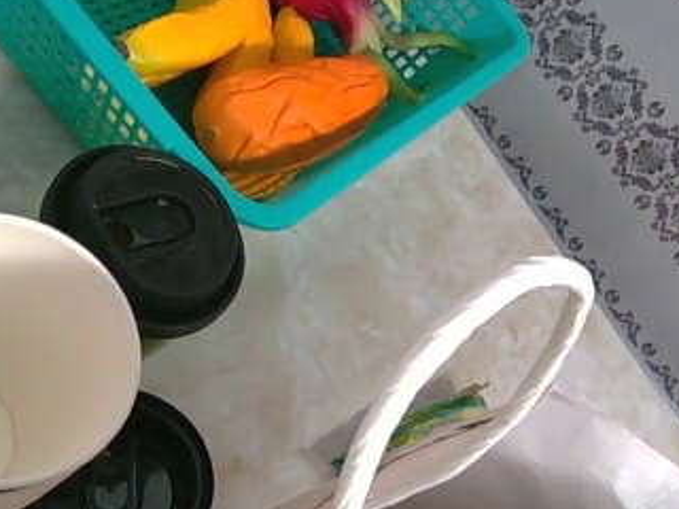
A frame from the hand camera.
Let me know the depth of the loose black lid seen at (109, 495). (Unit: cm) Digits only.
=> 37.8
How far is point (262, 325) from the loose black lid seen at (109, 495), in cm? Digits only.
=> 15.4
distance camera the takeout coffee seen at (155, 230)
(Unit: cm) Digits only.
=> 34.1
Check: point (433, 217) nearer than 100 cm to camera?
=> yes
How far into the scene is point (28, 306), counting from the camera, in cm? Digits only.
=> 29.1
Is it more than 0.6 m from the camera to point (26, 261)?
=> no
